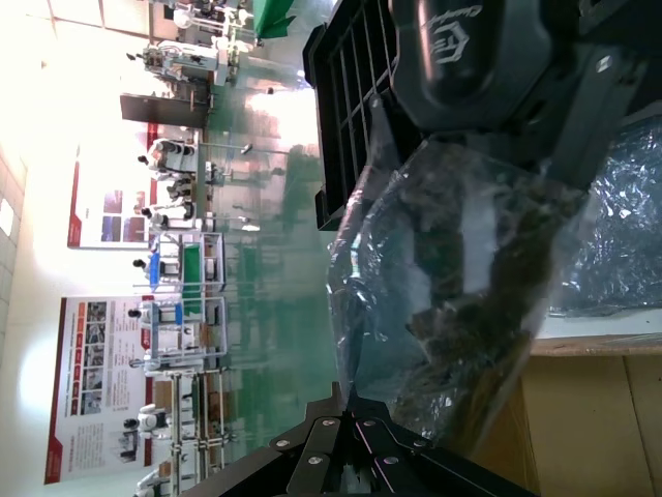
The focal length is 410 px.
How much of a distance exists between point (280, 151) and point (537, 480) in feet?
13.49

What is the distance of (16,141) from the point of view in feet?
19.85

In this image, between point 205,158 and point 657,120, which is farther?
point 205,158

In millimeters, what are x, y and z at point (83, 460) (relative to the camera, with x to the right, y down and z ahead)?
(-3651, 3180, 5978)

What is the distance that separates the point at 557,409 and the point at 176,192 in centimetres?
488.4

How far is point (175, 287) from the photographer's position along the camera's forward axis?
20.547ft

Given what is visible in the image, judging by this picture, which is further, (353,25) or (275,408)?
(275,408)

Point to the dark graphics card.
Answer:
(465, 268)

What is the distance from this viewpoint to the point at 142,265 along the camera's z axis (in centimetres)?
636.3

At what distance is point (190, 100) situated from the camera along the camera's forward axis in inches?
274.23

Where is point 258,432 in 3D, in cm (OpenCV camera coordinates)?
(-81.8, 216.3, 471.0)

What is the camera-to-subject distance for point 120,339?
6447 mm

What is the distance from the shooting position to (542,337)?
437mm

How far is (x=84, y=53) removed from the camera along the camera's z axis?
255.79 inches

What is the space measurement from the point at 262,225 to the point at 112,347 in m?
3.58

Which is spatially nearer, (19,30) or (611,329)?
(611,329)

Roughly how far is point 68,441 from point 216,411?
7.435 feet

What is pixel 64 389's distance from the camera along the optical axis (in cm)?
605.3
